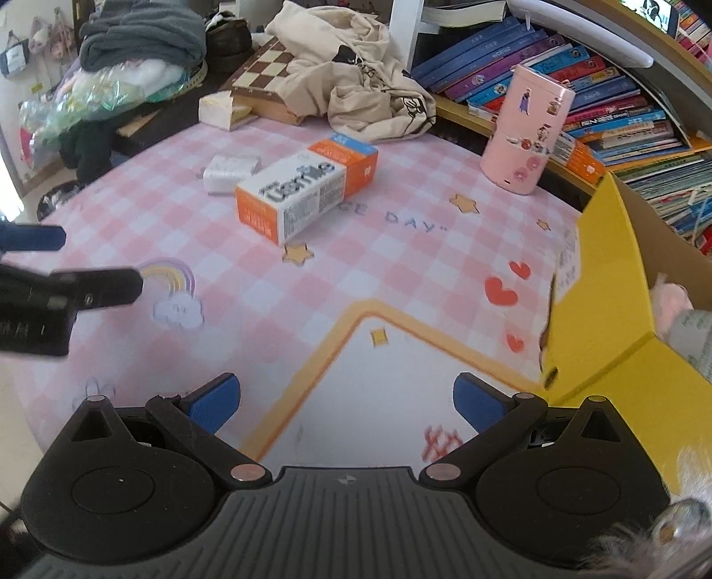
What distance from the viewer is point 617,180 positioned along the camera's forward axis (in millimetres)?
227

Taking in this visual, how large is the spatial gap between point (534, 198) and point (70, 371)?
0.544 metres

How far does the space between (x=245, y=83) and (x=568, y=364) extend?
20.58 inches

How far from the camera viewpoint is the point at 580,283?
22.4cm

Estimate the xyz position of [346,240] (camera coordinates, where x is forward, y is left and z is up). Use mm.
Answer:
(288, -3, 49)

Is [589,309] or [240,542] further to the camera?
[589,309]

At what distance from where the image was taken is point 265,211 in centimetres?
25.5

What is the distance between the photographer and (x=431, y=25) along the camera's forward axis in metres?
0.390

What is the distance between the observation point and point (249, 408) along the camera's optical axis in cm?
19.1

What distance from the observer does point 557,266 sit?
299 millimetres

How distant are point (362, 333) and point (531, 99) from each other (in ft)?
1.088

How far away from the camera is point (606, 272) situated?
0.182 metres

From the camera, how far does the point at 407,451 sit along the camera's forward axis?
18.4cm

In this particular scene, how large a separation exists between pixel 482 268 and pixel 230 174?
25.5 cm

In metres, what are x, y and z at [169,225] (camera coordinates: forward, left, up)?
(0.280, 0.164, 0.067)

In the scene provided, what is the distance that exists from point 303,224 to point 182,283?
0.114 m

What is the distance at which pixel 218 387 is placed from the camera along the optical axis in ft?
0.348

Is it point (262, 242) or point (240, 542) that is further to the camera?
point (262, 242)

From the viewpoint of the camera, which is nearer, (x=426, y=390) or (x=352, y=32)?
(x=426, y=390)

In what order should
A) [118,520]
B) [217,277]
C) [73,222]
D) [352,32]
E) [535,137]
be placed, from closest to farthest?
1. [118,520]
2. [217,277]
3. [73,222]
4. [535,137]
5. [352,32]

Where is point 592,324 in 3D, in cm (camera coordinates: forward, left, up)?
(17.5, -16.4, -1.9)

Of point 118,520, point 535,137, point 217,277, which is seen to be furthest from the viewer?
point 535,137

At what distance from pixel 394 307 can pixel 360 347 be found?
4.5 centimetres
